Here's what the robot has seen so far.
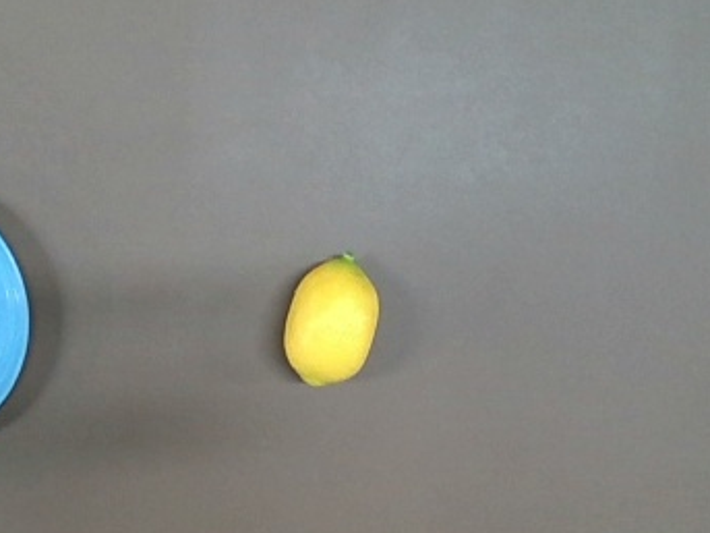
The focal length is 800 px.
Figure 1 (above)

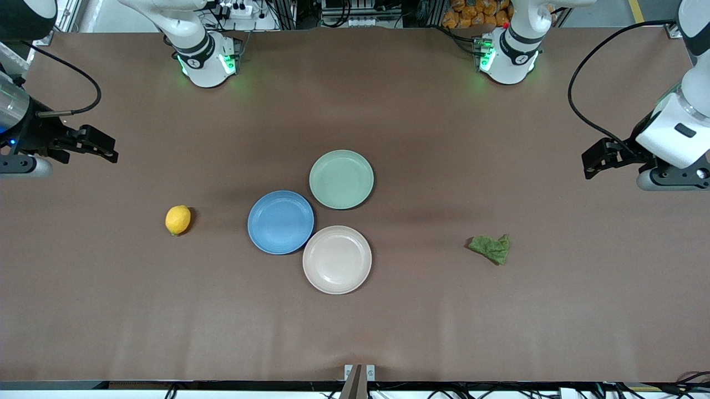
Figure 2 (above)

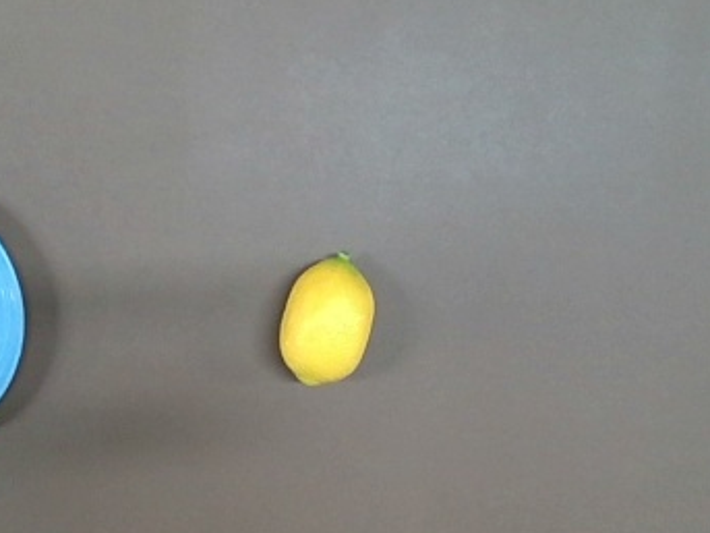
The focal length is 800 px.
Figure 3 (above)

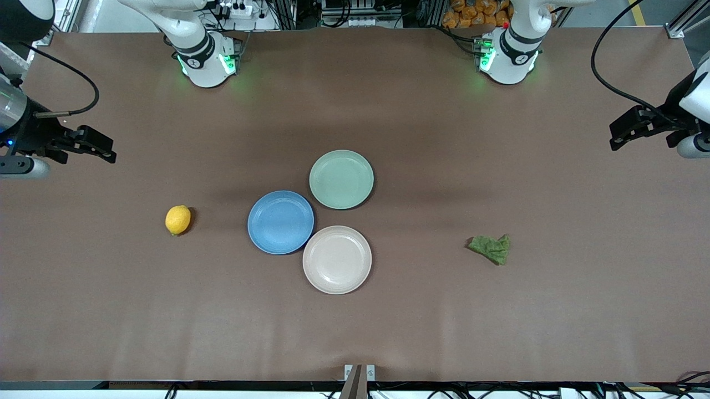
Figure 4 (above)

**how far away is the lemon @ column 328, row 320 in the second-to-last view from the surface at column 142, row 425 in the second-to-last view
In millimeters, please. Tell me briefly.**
I get 183mm.

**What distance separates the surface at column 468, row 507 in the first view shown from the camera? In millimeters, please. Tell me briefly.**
About 610mm.

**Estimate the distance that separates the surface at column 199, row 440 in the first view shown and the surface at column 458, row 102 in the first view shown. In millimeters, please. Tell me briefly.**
They're about 309mm apart.

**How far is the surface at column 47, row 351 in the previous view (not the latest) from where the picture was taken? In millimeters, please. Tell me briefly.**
Roughly 573mm from the viewpoint.

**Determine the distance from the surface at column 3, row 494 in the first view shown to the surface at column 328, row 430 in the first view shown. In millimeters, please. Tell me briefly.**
Somewhere around 254mm.

